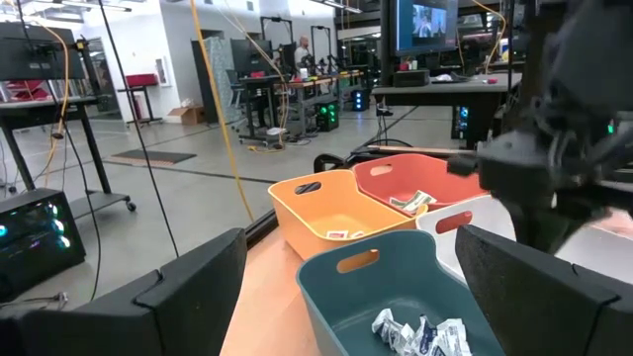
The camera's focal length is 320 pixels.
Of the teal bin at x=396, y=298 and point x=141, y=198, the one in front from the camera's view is the teal bin at x=396, y=298.
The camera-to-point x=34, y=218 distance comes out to 1.65 m.
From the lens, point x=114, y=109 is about 4.58 m away.
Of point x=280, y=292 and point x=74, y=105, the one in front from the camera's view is point x=280, y=292.
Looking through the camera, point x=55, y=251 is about 1.73 m away.
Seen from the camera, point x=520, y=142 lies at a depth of 0.22 m.
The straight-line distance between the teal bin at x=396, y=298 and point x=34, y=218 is 2.04 m.
